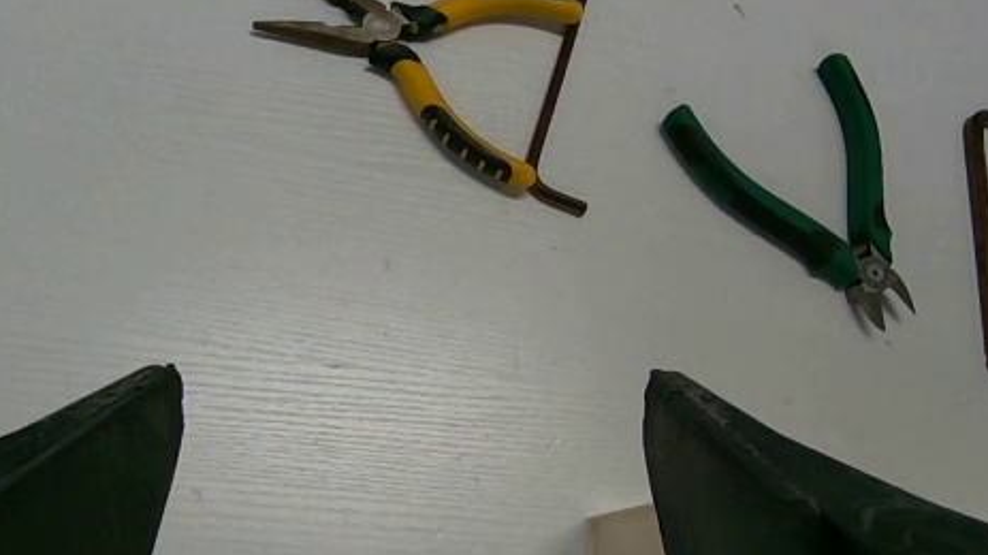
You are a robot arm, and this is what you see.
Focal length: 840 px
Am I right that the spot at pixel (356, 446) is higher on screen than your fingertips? No.
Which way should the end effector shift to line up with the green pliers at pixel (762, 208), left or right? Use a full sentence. The lateral correction needed for the green pliers at pixel (762, 208) is to the right.
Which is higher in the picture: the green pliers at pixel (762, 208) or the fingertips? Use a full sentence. In the picture, the green pliers at pixel (762, 208) appears higher than the fingertips.
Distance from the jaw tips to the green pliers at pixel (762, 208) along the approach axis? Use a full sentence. Projected onto the approach axis, the distance from the fingertips to the green pliers at pixel (762, 208) comes to 21 cm.
